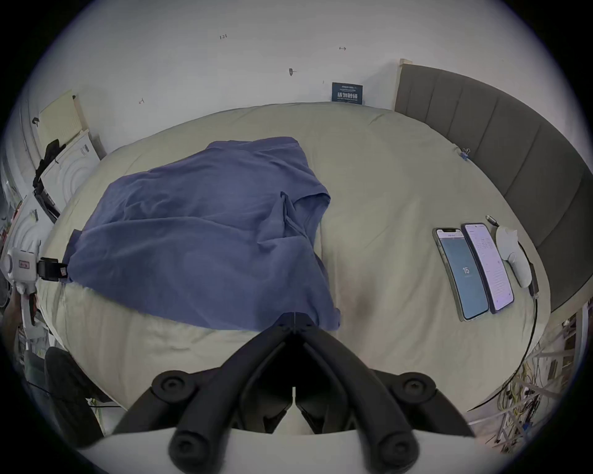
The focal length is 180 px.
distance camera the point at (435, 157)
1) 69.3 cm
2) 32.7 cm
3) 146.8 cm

2

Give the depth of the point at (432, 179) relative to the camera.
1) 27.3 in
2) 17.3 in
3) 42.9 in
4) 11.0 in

4

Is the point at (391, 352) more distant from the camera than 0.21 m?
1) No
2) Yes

1

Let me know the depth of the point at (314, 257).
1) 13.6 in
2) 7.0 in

2

